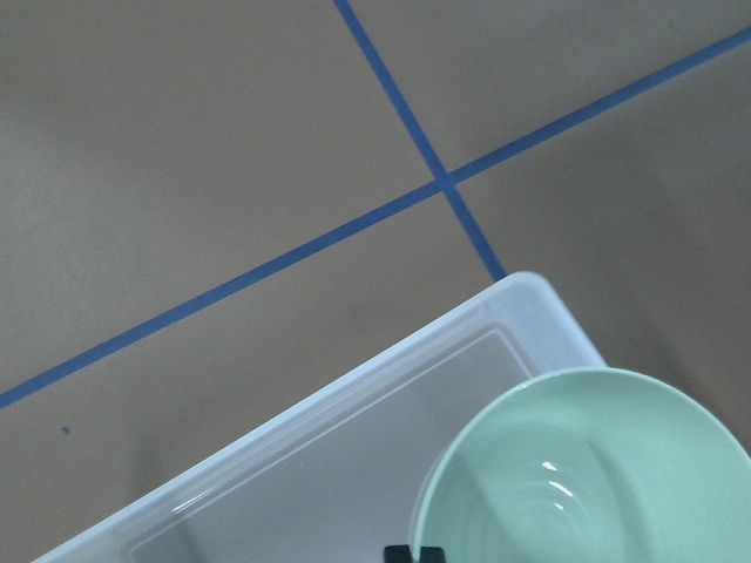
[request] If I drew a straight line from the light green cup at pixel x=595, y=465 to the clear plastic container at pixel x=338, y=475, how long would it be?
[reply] 180 mm
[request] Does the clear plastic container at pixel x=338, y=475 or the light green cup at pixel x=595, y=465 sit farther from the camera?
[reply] the clear plastic container
